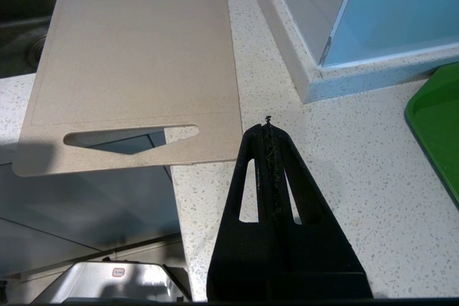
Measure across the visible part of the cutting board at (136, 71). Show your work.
True size: about 25.2 cm
Opposite edges: (35, 79), (235, 64)
Apparent size = sqrt((235 - 35)^2 + (79 - 64)^2) = 201 px
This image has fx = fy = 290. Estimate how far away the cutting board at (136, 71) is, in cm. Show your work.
Depth = focal length * true size / apparent size = 290 * 25.2 / 201 = 36.4 cm
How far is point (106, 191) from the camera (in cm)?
48.5
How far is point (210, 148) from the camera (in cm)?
32.4
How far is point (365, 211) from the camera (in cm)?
30.4
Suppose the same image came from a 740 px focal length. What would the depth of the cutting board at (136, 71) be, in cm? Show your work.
Depth = focal length * true size / apparent size = 740 * 25.2 / 201 = 92.8 cm
